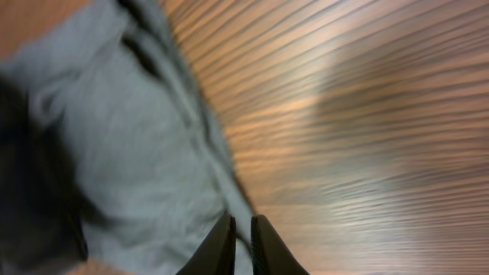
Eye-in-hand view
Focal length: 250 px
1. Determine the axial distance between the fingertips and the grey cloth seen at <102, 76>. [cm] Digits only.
19.2
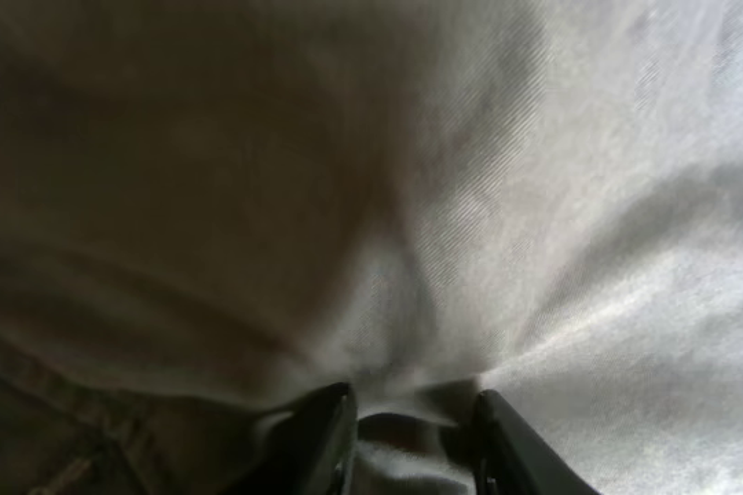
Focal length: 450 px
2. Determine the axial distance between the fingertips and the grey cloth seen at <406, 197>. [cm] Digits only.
0.7
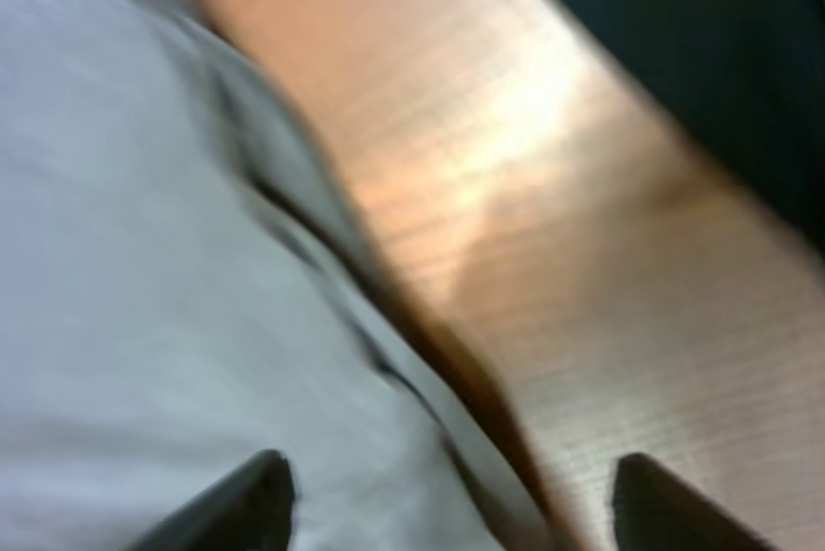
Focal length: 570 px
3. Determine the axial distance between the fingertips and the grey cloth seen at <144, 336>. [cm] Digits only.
9.2
